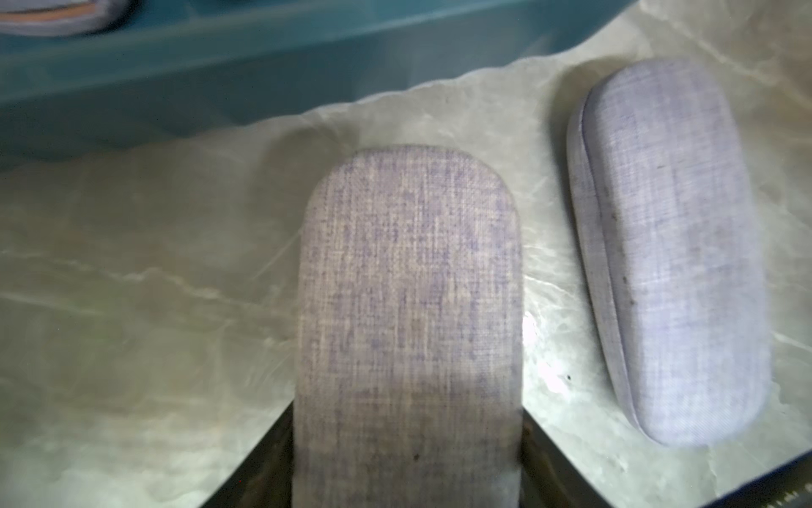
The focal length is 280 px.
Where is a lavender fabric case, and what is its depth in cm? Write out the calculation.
Position in the image: (658, 172)
Opposite edges: (638, 63), (704, 444)
Span in pixels = √((704 − 638)² + (444 − 63)²) = 387 px
Physical span ≈ 15.3 cm
Distance = focal length × physical span / span in pixels = 280 × 15.3 / 387 = 11.1 cm
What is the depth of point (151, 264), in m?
0.123
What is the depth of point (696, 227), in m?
0.111
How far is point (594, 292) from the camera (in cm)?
12.8
